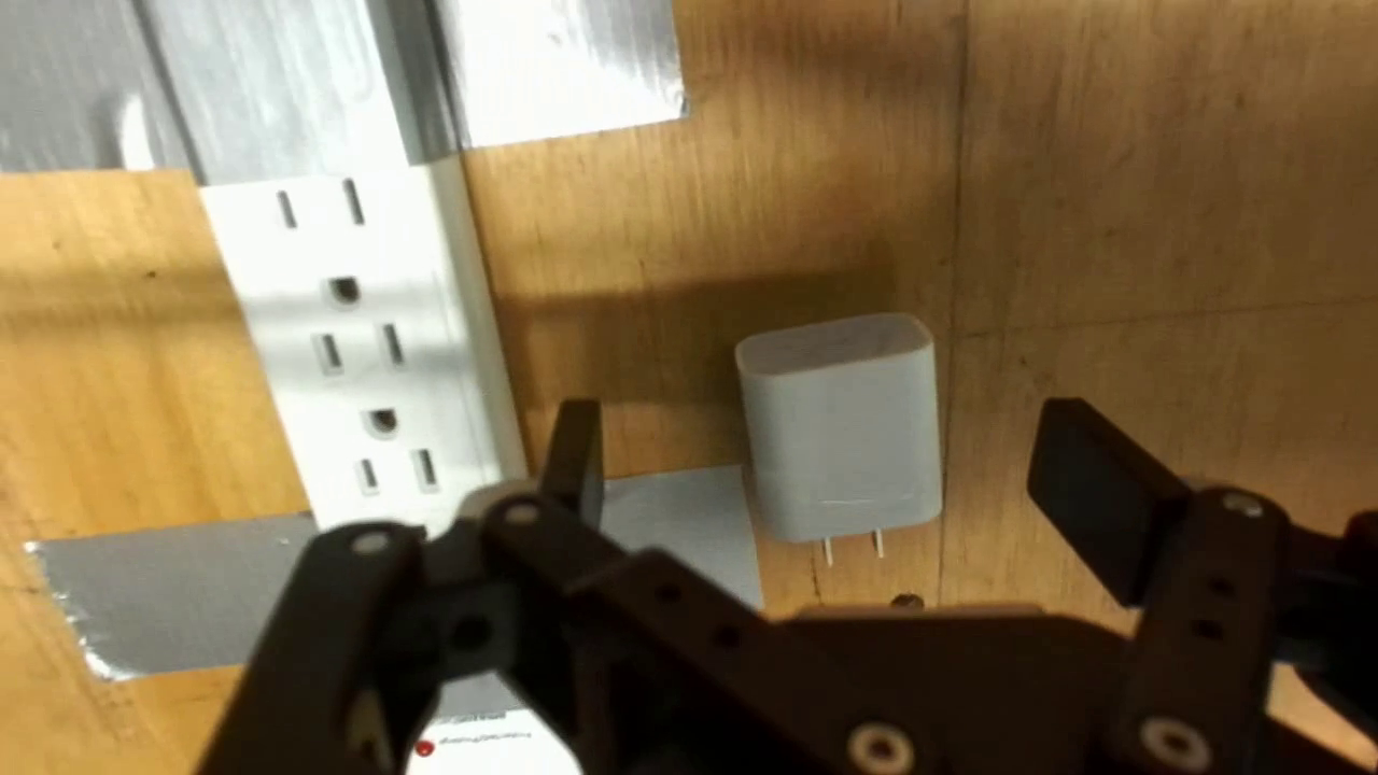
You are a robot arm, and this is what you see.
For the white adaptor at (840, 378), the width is 4.0 cm.
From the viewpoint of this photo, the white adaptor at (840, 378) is 16.3 cm away.
